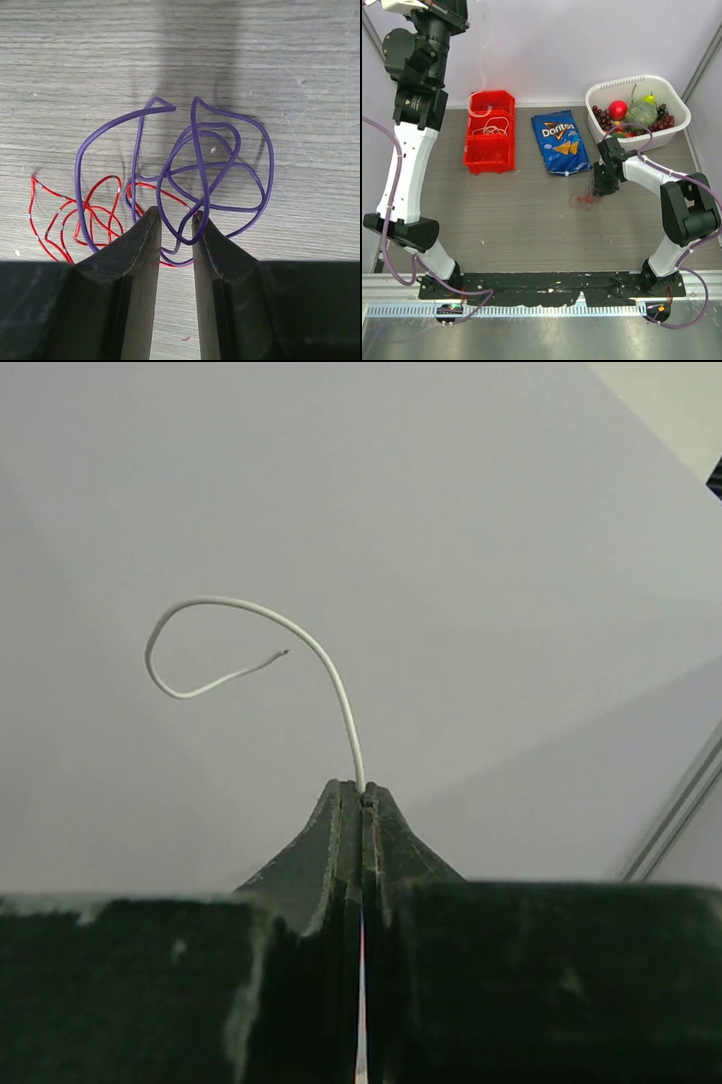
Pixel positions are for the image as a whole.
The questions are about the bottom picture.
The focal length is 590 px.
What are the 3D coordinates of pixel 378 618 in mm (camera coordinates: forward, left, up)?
(523, -15, 92)

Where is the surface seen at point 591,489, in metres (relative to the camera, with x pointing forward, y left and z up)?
(0.559, -0.221, 0.224)

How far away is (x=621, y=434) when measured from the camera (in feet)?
1.796

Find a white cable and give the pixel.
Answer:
(339,683)

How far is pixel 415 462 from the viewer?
475 millimetres

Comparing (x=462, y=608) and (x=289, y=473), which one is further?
(x=462, y=608)

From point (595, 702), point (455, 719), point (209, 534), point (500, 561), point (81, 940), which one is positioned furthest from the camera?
point (595, 702)

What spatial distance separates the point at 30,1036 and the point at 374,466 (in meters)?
0.487

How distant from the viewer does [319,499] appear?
457 millimetres

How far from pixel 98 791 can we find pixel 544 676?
1.492ft

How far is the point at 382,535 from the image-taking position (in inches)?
19.34

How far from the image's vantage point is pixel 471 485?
1.658ft

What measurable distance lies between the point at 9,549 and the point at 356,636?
0.264 m

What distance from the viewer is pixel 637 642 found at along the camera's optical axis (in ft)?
2.226

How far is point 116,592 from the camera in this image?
0.425 metres

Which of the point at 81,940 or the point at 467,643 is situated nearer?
the point at 81,940

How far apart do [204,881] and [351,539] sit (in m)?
0.342

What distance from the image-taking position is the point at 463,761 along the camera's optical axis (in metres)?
0.642
